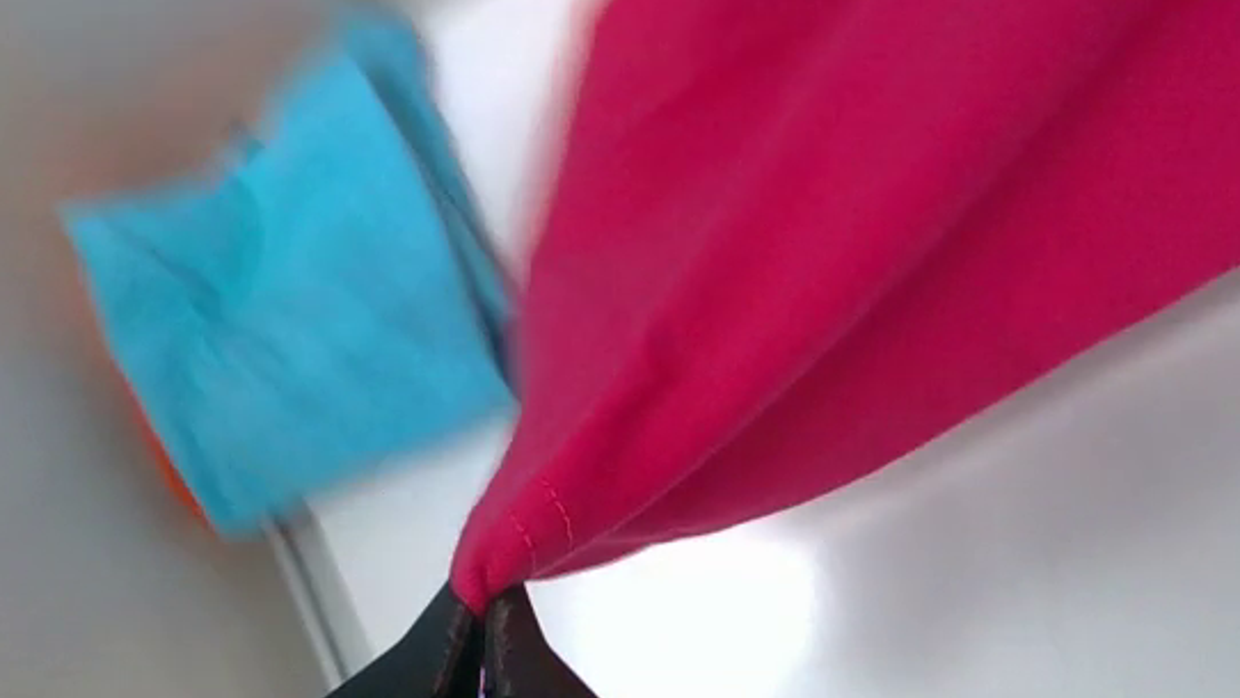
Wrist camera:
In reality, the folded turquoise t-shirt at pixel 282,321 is 20.9 centimetres wide.
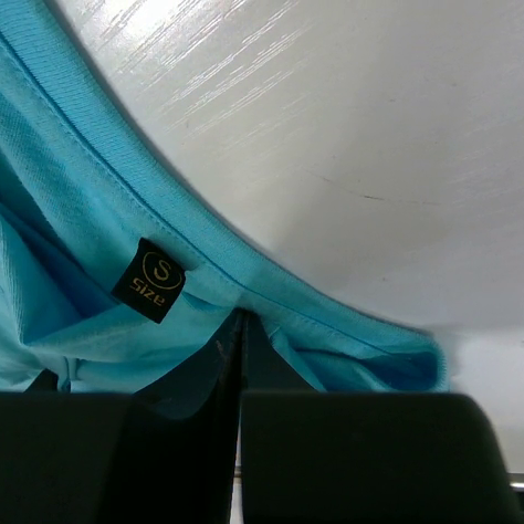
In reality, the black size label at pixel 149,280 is 1.7 centimetres wide.
